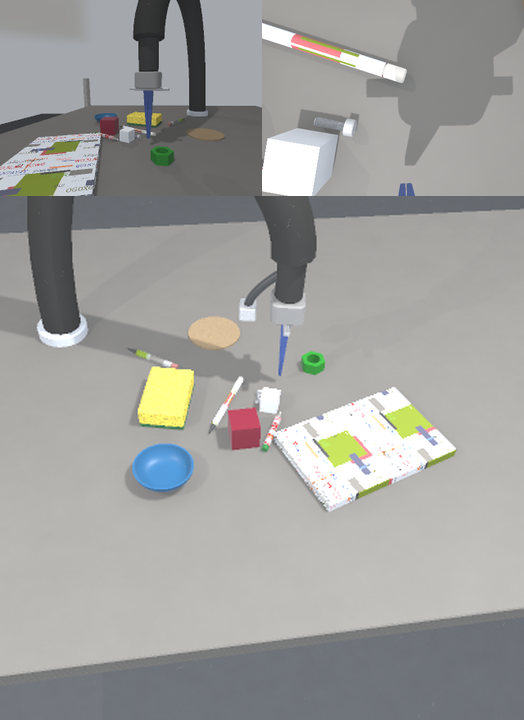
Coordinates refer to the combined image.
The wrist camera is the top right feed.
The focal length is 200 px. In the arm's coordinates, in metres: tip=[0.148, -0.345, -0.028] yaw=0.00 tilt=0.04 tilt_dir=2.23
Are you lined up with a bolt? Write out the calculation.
Bolt: at (346, 127)
Spot straight below the gripper: (406, 173)
Error right in the picture ≈ -0.037 m
Error up in the picture ≈ 0.036 m
Picture right, in the arm's axes = (cos(yaw), sin(yaw)) = (cos(0.00), sin(0.00)) = (1.000, 0.000)
Picture up, in the arm's axes = (-sin(yaw), cos(yaw)) = (0.000, 1.000)
Move = error right × picture right + error up × picture up = -0.037 × (1.000, 0.000) + 0.036 × (0.000, 1.000) = (-0.037, 0.036) m
Goal = tip + move = (0.148, -0.345) + (-0.037, 0.036) = (0.111, -0.309) m
Length of the move = √((-0.037)² + 0.036²) = 0.052 m
Lined up (within 0.02 m)? 0.052 ≥ 0.02, so no
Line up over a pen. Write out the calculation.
Pen: at (312, 46)
Spot straight below the gripper: (406, 173)
Error right in the picture ≈ -0.059 m
Error up in the picture ≈ 0.089 m
Picture right, in the arm's axes = (cos(yaw), sin(yaw)) = (cos(0.00), sin(0.00)) = (1.000, 0.000)
Picture up, in the arm's axes = (-sin(yaw), cos(yaw)) = (0.000, 1.000)
Move = error right × picture right + error up × picture up = -0.059 × (1.000, 0.000) + 0.089 × (0.000, 1.000) = (-0.059, 0.089) m
Goal = tip + move = (0.148, -0.345) + (-0.059, 0.089) = (0.089, -0.256) m
Length of the move = √((-0.059)² + 0.089²) = 0.107 m
Lined up already (within 0.02 m)? 0.107 ≥ 0.02, so no
